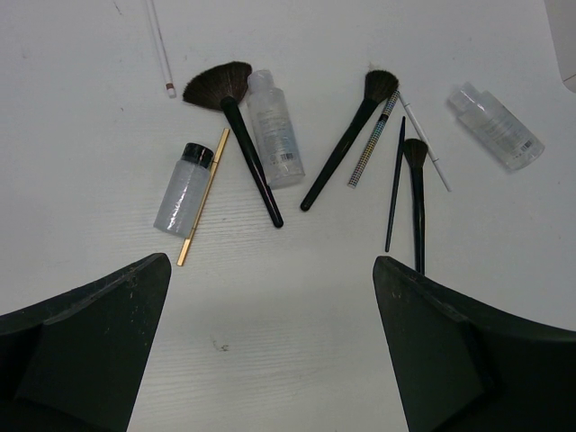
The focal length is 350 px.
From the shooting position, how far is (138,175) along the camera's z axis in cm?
35.9

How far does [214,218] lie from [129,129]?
0.129m

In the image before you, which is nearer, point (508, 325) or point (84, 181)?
point (508, 325)

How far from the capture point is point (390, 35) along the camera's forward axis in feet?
1.389

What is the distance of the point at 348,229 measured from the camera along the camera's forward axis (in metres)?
0.384

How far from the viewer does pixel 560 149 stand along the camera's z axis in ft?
1.435

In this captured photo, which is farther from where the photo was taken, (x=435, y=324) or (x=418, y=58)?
(x=418, y=58)

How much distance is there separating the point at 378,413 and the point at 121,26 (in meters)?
0.495

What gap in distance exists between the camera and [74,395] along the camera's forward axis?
0.272 ft

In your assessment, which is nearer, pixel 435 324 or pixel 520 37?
pixel 435 324

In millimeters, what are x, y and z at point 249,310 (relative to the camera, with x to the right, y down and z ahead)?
(-36, 91, 358)

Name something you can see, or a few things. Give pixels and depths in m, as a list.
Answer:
- gold stick [202,198]: 0.352 m
- thin white stick [160,49]: 0.377 m
- white pencil [435,159]: 0.410 m
- patterned pen [373,139]: 0.397 m
- thin black liner [395,184]: 0.397 m
- fan brush [241,135]: 0.368 m

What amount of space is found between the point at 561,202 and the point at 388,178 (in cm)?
22.6

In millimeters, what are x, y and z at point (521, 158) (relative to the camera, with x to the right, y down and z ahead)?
(268, -71, 393)

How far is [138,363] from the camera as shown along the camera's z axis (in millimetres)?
119

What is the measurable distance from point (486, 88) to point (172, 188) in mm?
395

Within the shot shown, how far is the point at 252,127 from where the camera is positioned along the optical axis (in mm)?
380

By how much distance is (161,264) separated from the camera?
0.142 meters
